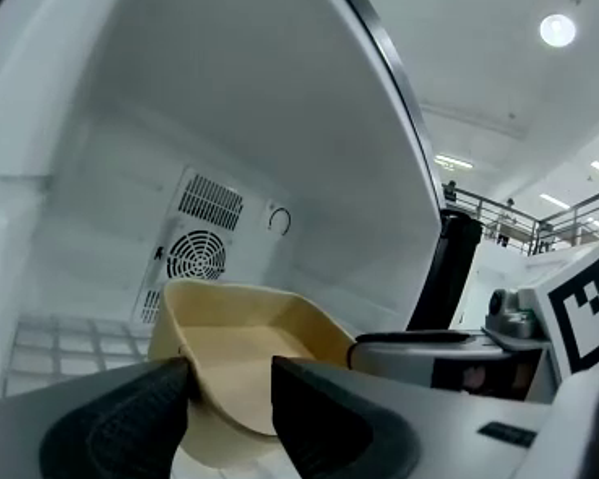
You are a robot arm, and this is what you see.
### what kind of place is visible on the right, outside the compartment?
A bright indoor hall with a railed upper level

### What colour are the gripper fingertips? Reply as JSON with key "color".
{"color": "black"}

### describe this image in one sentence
A wrist-camera view of two dark gripper fingers at a pale yellow open bin, inside a white compartment with a round vent grille on its back wall, with a bright hall and railing off to the right.

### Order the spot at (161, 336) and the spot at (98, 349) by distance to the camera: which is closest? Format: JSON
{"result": "spot at (161, 336)"}

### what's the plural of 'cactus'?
Cacti (or cactuses)

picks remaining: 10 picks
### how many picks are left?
10 picks

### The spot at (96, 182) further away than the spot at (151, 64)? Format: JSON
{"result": true}

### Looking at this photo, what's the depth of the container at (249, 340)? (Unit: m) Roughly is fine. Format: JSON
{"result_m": 0.16}

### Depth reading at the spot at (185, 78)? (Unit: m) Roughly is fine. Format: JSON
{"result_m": 0.14}

